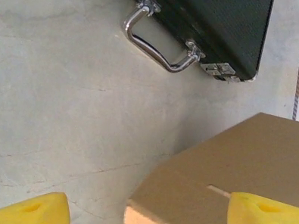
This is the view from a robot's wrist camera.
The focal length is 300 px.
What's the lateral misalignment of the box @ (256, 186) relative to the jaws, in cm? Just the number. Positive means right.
+9.0
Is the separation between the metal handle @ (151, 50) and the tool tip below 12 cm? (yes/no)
No
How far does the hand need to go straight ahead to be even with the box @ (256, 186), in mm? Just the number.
117
